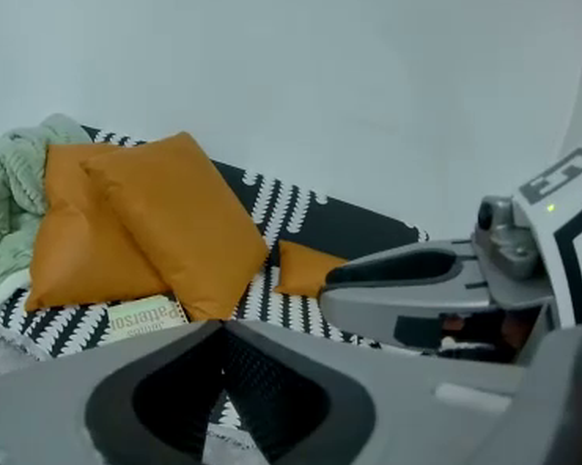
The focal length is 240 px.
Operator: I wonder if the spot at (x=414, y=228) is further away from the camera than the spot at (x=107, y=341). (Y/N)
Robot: Y.
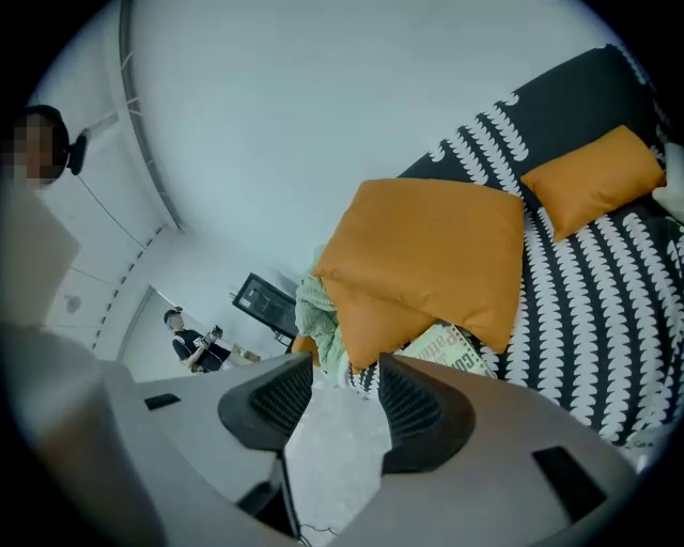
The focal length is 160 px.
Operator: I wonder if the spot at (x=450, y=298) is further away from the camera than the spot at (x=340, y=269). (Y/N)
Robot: N.
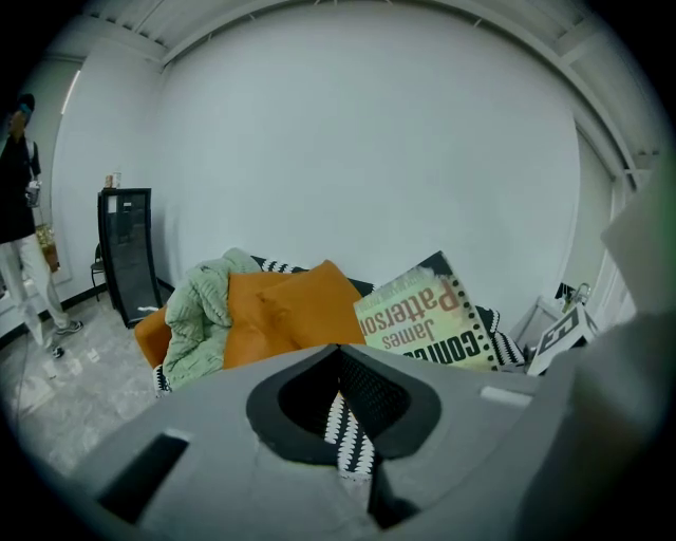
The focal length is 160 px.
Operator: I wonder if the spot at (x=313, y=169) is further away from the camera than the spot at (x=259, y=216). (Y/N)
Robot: N.
